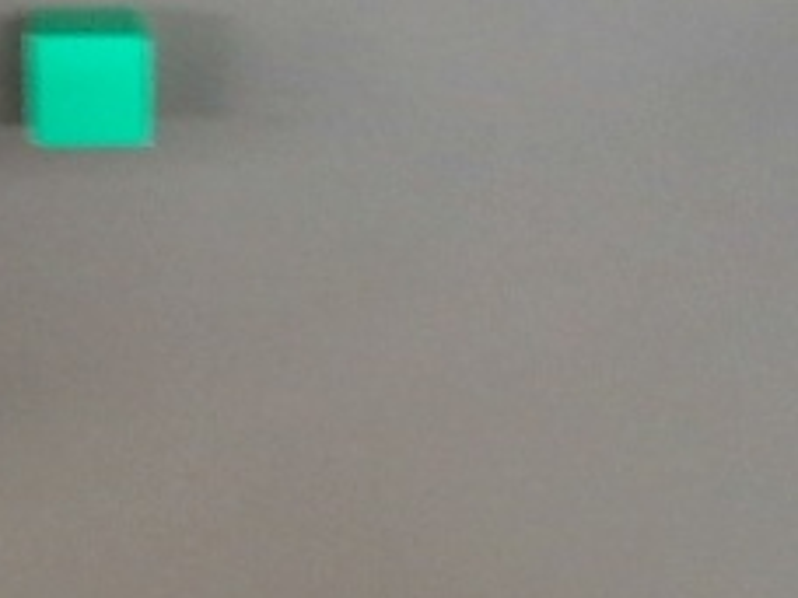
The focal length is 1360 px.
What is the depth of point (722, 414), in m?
0.531
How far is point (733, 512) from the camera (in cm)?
54.9
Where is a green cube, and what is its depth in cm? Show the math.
Position in the image: (92, 68)
Edge pixels: (26, 78), (152, 78)
Span in pixels = 152 - 26 = 126 px
Real span: about 3.8 cm
Distance from the camera = focal length * real span / span in pixels = 1360 * 3.8 / 126 = 41.0 cm
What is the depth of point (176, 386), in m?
0.494
